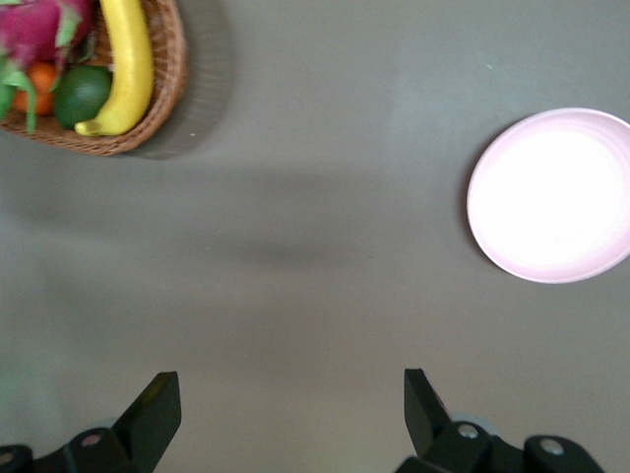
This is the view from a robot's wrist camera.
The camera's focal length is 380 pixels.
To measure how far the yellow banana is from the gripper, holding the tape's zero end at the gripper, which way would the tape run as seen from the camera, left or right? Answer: left
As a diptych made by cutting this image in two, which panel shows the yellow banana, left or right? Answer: left
